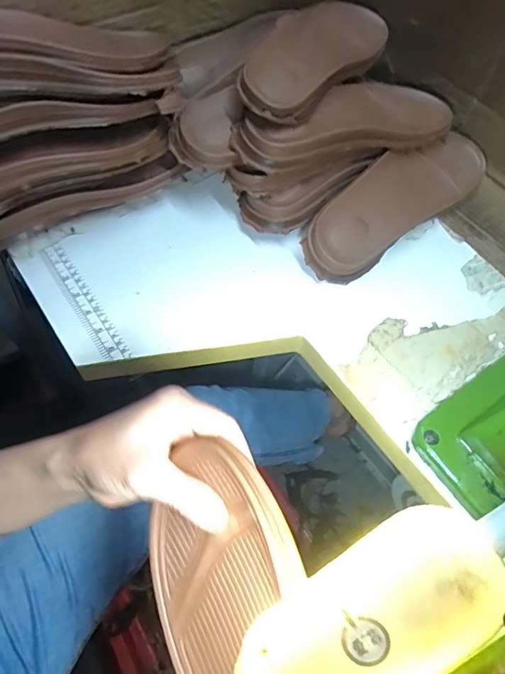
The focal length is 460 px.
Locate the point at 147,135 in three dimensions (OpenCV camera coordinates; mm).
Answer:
(-111, -214, 485)

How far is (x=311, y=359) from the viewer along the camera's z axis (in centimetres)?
48.3

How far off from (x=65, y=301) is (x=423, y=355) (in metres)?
0.371

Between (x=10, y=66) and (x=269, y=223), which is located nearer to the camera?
(x=10, y=66)

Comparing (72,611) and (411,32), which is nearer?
(72,611)

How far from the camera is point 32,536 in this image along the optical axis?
1.469 feet

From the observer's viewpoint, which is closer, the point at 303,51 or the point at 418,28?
the point at 303,51

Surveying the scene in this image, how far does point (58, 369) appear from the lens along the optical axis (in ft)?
2.936

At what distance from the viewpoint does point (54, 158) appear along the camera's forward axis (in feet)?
1.392

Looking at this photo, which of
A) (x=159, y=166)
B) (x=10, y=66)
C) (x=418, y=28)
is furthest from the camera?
(x=418, y=28)

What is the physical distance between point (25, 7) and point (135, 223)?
24.1 cm

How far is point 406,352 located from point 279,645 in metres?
0.382

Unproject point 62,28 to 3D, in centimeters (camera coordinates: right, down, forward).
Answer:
(-20.7, -33.6, 49.7)

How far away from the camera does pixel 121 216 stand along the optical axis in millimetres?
530

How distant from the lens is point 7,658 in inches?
16.18

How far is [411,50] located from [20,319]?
73.2 cm

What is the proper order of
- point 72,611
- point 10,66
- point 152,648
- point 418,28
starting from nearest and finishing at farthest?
point 10,66 < point 72,611 < point 418,28 < point 152,648

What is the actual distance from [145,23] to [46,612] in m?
0.651

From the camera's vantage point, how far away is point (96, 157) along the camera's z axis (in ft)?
1.457

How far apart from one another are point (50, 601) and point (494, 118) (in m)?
0.735

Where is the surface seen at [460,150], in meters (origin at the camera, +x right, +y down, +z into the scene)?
(0.260, -0.232, 0.568)

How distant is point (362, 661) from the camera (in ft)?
0.369

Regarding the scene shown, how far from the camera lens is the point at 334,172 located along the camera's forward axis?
0.524 metres
